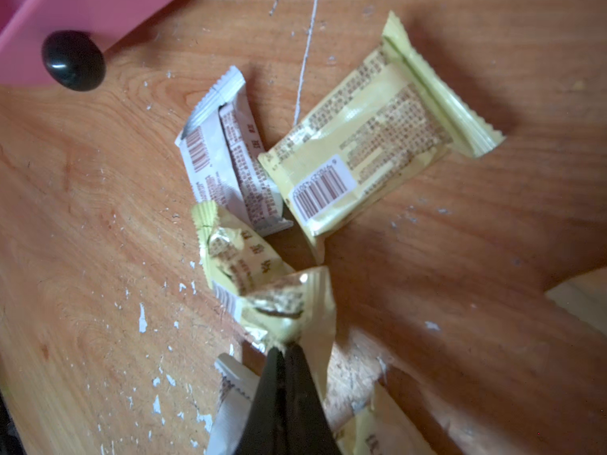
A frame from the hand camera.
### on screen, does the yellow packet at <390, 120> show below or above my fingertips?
In the photo, the yellow packet at <390, 120> is above the fingertips.

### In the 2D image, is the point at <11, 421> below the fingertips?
Yes.

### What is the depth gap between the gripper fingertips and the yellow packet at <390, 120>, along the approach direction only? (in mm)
About 38 millimetres along the axis.

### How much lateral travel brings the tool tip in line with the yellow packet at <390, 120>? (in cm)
Roughly 3.7 centimetres to the right.

